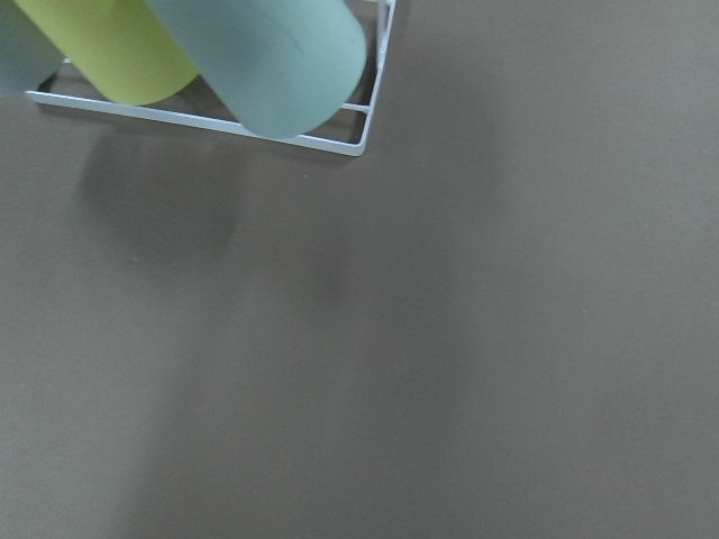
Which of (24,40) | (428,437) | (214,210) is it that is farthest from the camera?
(214,210)

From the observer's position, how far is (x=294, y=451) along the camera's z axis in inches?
12.07

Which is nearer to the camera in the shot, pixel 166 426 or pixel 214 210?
pixel 166 426

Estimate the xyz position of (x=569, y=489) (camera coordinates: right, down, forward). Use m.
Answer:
(0.120, 0.124, 0.299)

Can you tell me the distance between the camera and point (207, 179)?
0.337m

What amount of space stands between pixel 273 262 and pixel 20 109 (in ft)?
0.668

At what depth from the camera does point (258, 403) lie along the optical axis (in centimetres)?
31.2

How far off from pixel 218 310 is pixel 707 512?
12.11 inches

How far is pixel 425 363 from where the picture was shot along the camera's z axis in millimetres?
313

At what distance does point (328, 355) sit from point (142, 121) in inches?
7.76

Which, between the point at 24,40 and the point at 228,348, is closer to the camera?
the point at 24,40

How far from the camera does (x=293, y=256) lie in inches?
12.85

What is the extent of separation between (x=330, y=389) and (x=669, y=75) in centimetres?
29.8

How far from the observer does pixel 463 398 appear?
0.309m

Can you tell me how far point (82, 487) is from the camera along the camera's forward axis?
30.6 cm

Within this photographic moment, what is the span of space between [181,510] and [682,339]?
1.024 feet

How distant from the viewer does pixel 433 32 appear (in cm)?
35.1

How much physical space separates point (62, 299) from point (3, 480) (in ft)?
0.364

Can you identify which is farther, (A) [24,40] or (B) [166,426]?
(B) [166,426]

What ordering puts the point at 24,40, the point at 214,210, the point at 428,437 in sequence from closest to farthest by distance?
the point at 24,40, the point at 428,437, the point at 214,210

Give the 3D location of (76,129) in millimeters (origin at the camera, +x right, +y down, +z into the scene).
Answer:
(-188, -95, 346)

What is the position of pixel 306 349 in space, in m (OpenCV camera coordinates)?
(-0.033, 0.047, 0.316)

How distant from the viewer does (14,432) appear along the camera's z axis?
0.312 metres
